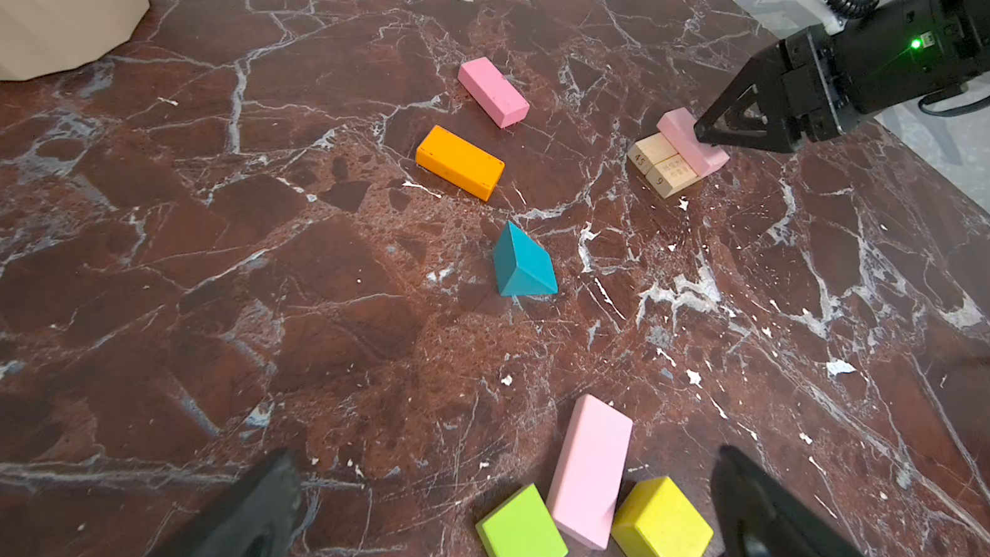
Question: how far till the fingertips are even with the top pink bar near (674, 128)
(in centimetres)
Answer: 30.4cm

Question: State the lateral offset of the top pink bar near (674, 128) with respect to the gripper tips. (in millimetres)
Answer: right: 154mm

